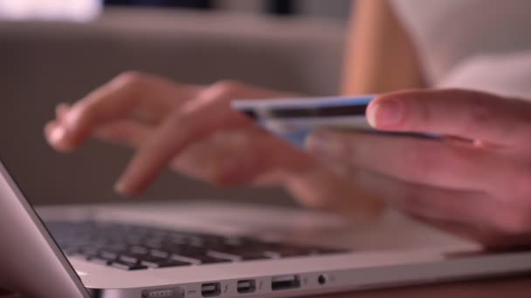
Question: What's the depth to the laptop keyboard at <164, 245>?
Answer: roughly 52 cm

